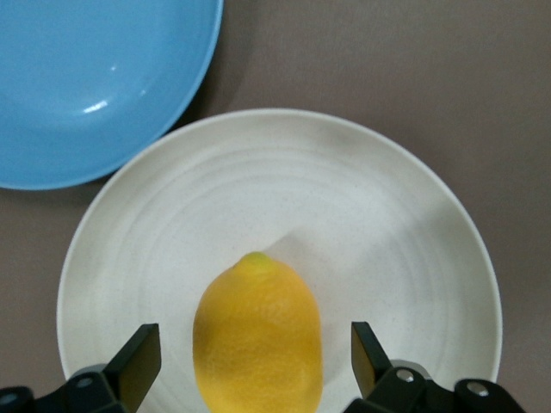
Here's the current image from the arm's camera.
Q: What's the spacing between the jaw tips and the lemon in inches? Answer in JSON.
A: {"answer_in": 0.9}
